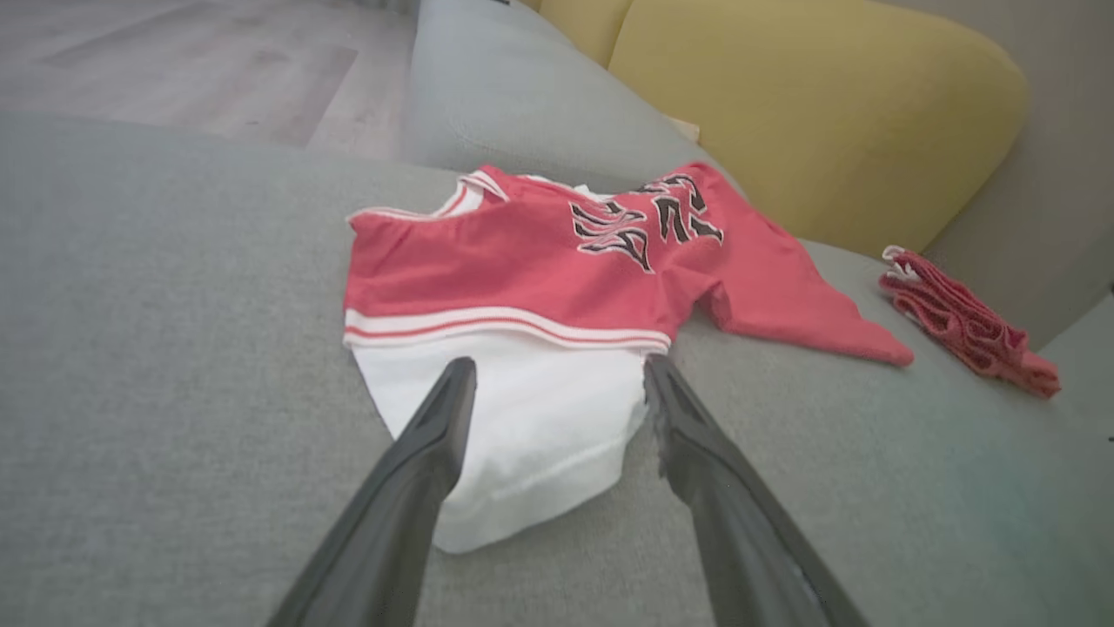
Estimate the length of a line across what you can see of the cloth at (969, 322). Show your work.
Actual size ≈ 4.8 cm
Opposite edges: (950, 349), (983, 304)
Apparent size = sqrt((983 - 950)^2 + (349 - 304)^2) = 56 px
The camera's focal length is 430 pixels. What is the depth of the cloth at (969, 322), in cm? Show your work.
Depth = focal length * actual size / apparent size = 430 * 4.8 / 56 = 36.9 cm
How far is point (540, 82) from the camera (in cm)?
75.8
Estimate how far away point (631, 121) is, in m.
0.76
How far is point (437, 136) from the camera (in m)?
0.58
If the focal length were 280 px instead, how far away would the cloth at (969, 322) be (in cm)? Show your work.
Depth = focal length * actual size / apparent size = 280 * 4.8 / 56 = 24.0 cm
